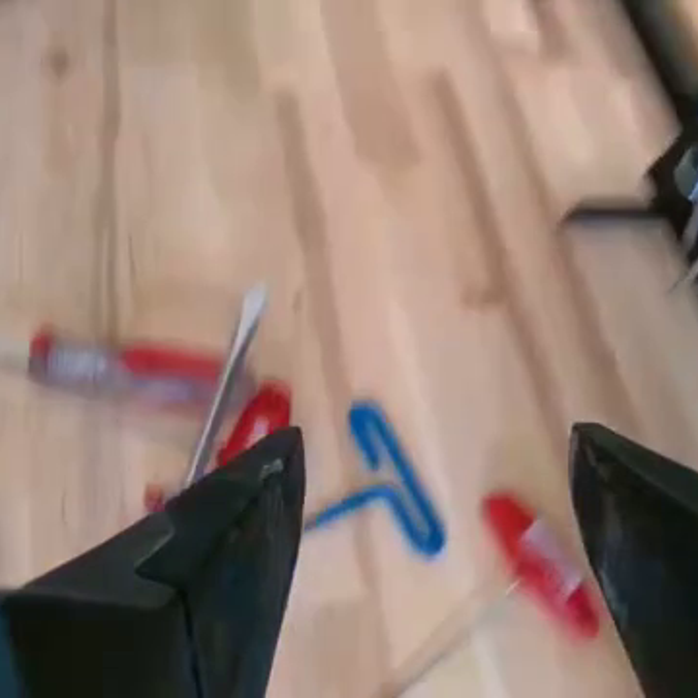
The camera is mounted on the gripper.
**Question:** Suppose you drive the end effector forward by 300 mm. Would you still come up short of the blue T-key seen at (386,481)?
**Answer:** No.

